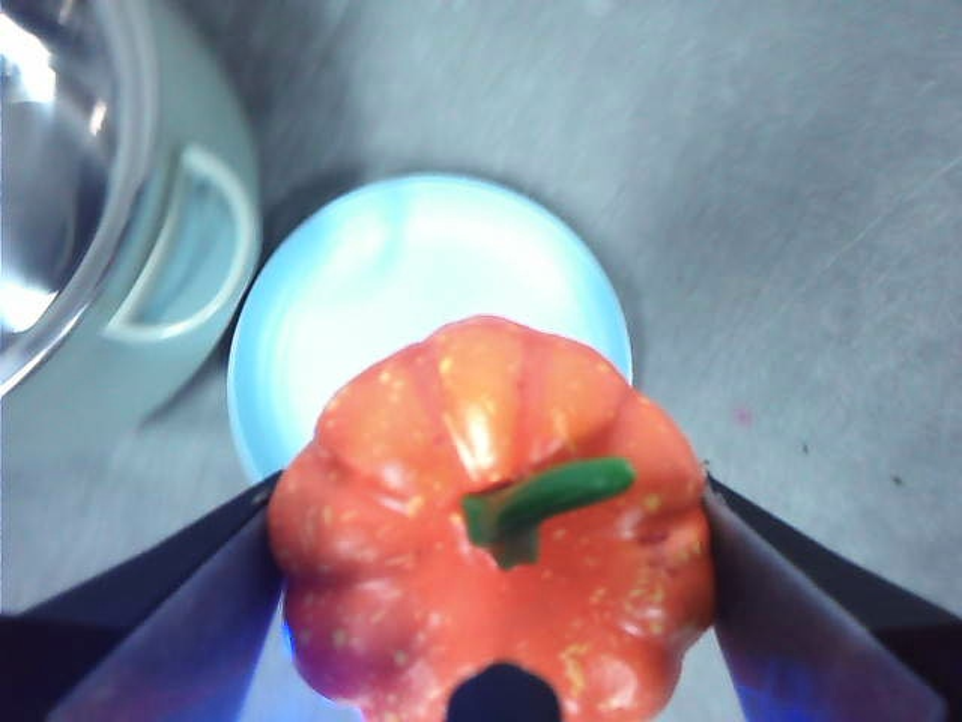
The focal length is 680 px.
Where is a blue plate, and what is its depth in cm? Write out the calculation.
Pixel: (405, 285)
Endpoints: (230, 353), (593, 255)
Apparent span = √((593 − 230)² + (353 − 255)²) = 376 px
True span ≈ 18.9 cm
Depth = focal length × true span ÷ apparent span = 680 × 18.9 ÷ 376 = 34.2 cm
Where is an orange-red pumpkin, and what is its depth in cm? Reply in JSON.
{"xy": [498, 525], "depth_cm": 9.0}
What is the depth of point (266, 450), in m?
0.345
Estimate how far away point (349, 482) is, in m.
0.104
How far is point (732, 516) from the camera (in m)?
0.114
